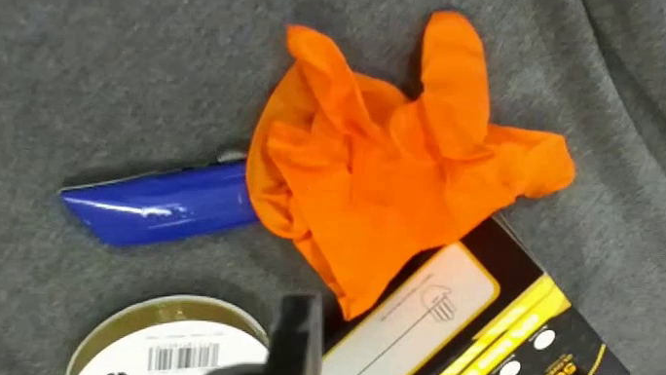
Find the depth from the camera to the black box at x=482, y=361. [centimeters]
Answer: 30.6
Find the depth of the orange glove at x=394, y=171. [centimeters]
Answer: 30.8
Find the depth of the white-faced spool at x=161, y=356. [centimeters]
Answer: 32.3
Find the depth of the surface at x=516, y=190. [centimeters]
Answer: 32.8
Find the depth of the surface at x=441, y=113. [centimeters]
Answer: 28.9
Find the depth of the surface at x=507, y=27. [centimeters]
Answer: 32.9
